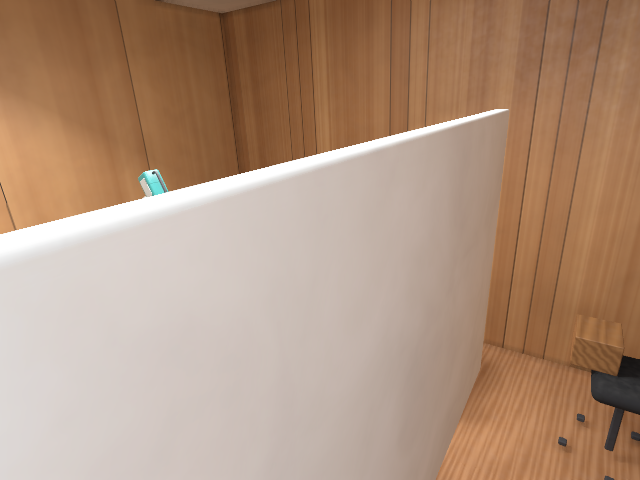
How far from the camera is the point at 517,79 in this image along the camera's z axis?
2412mm

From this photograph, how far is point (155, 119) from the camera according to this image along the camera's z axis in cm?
312.8

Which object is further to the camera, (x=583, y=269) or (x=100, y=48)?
(x=100, y=48)

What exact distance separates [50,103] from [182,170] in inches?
42.95

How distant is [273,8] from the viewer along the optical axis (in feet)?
10.519

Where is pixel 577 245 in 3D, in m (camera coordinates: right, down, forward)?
(1.691, 0.036, 2.516)

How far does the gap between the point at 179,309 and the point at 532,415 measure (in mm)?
2747

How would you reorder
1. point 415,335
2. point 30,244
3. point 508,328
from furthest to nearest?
point 508,328 > point 415,335 > point 30,244

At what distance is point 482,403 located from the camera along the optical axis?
98.44 inches

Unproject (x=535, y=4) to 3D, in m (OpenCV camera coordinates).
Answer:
(1.264, -1.381, 2.247)

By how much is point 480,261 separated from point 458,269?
312 millimetres

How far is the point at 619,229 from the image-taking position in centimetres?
236.3

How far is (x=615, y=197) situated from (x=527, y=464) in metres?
1.638

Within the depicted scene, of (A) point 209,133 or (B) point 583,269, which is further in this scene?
(A) point 209,133

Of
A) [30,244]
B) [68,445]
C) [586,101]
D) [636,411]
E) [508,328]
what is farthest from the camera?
[508,328]

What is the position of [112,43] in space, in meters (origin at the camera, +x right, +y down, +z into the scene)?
(-1.497, -1.418, 2.765)

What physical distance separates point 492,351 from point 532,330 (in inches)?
13.27

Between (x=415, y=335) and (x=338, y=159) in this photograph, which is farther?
(x=415, y=335)

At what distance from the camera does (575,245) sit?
2522 millimetres

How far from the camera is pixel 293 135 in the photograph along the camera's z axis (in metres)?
3.500

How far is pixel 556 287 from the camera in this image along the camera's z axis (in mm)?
2667

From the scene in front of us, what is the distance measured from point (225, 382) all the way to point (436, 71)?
110.33 inches

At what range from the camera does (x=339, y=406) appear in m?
0.545
